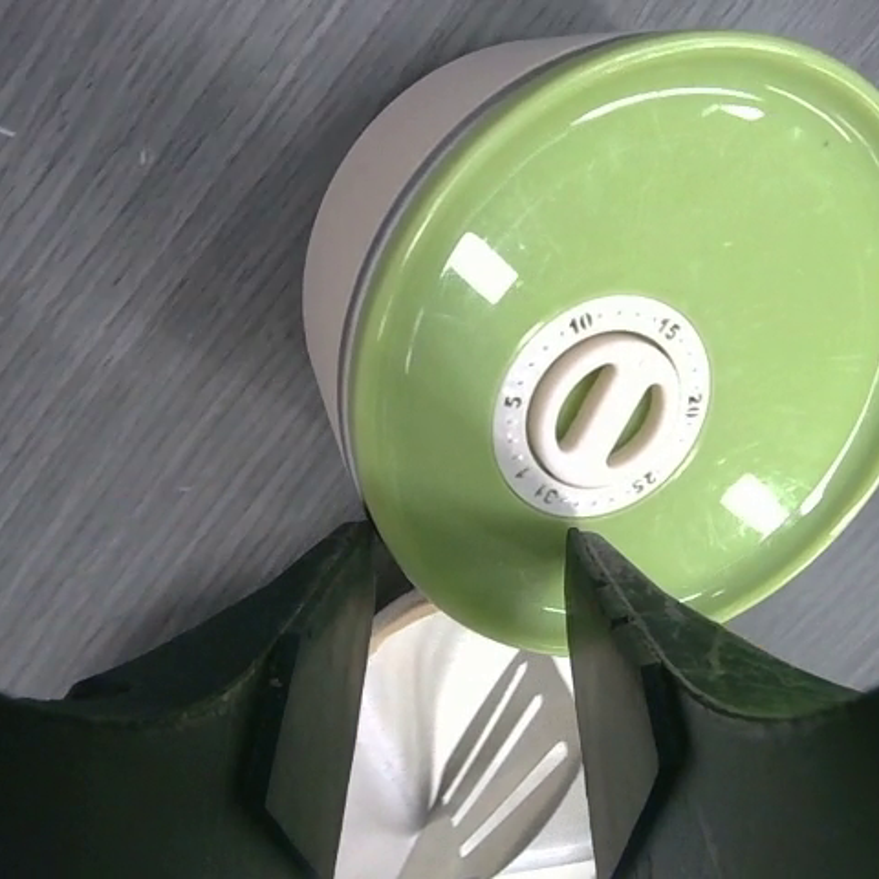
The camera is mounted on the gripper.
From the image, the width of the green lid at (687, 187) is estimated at 4.3 inches.
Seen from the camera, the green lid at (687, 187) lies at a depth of 4.9 inches.
